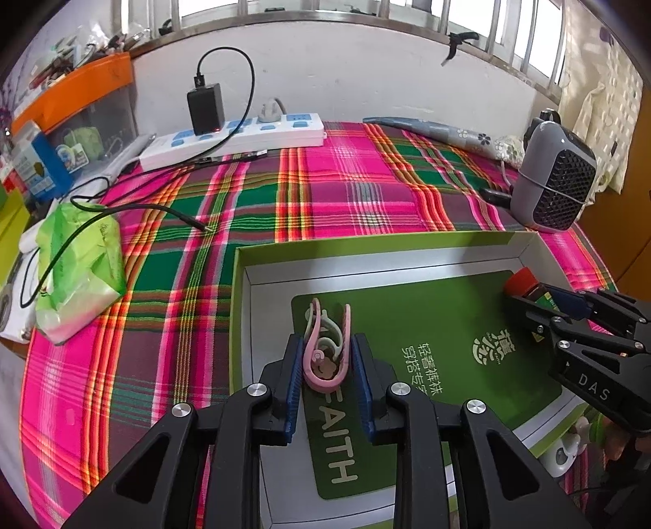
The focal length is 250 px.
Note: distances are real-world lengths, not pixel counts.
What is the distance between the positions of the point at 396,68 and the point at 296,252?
0.507 metres

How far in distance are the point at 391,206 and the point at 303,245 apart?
0.114 m

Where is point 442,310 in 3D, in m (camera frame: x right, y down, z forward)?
(0.078, 0.022, 0.150)

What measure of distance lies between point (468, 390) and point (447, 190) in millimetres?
197

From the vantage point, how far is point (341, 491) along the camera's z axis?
0.087 meters

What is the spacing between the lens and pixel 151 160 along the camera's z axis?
0.248m

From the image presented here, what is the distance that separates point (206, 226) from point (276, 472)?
0.603ft

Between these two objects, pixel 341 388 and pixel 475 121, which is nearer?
pixel 341 388

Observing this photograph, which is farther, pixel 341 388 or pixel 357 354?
pixel 341 388

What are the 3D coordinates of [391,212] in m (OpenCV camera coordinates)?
(0.059, -0.056, 0.209)

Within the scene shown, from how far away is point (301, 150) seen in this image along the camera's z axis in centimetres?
27.9

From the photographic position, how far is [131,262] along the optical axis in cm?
16.4

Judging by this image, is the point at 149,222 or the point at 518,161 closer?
the point at 149,222

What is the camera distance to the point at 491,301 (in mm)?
155

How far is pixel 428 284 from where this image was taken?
0.162m

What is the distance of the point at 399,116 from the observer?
0.462 m

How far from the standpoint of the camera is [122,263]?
0.514 feet
